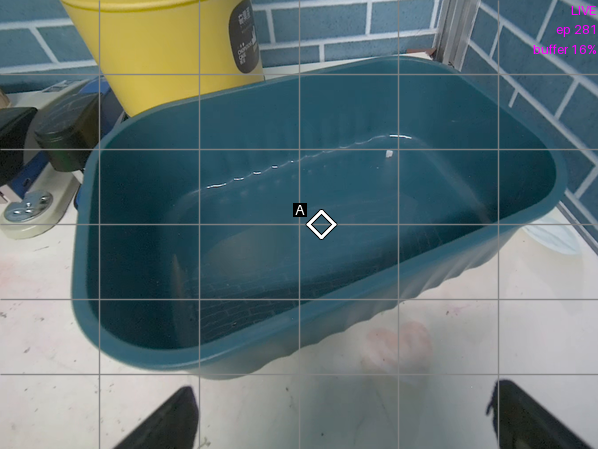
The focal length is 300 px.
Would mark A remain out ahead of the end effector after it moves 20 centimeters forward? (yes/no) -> No.
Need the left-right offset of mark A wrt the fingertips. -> Left 1.4 centimeters.
